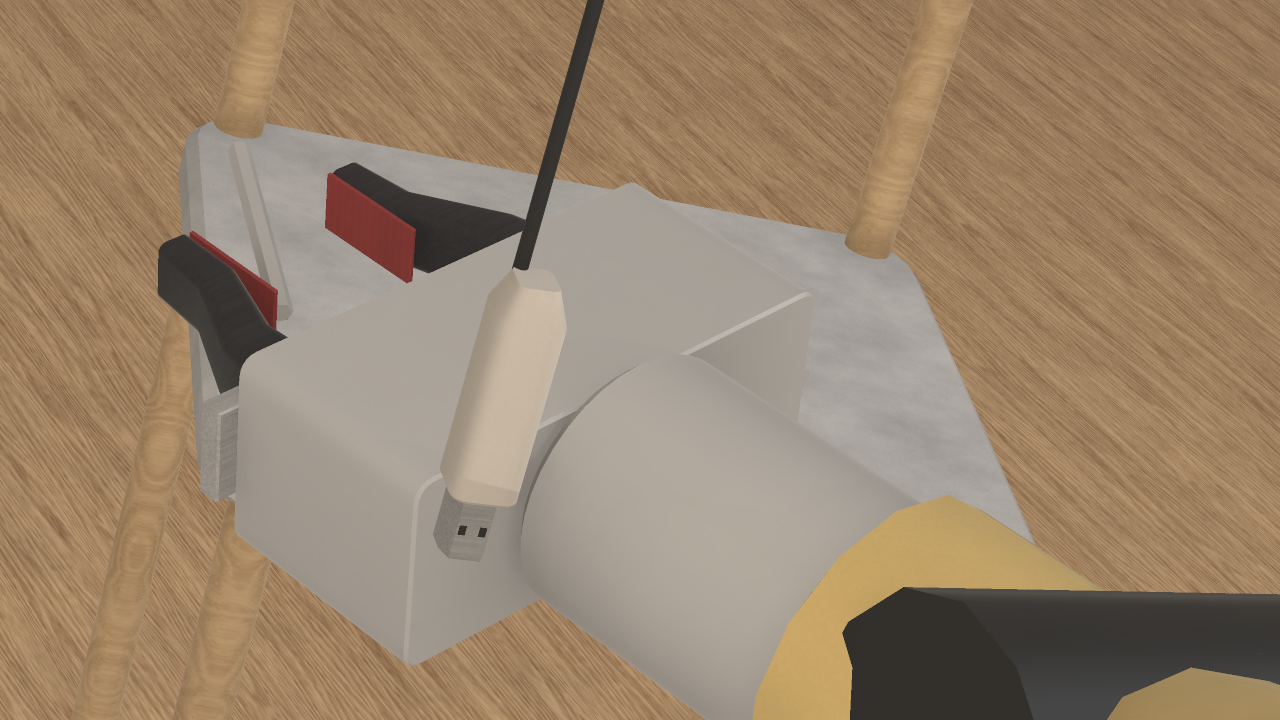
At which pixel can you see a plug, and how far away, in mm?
(499, 408), 615 mm

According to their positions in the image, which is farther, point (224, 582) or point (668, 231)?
point (224, 582)

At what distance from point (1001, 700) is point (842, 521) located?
0.264 feet

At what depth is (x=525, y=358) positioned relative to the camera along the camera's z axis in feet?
2.007

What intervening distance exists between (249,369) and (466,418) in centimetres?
17.8

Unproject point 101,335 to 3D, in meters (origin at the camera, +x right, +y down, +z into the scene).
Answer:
(-0.412, -0.019, 2.914)

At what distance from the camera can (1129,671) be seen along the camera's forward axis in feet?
2.255

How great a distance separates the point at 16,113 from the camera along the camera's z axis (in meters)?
3.237

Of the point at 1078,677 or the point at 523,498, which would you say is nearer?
the point at 1078,677

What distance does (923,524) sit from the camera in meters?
0.743

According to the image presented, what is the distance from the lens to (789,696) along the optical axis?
0.735m

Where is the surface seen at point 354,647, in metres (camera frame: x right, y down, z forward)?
(-0.195, 0.197, 2.602)

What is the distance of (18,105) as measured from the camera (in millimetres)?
3252

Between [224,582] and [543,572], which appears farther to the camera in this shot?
[224,582]

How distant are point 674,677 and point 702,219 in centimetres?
146.7

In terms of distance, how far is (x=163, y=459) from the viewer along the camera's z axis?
7.358ft

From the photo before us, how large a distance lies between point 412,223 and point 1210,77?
337.4 cm

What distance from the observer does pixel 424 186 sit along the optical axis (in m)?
2.162
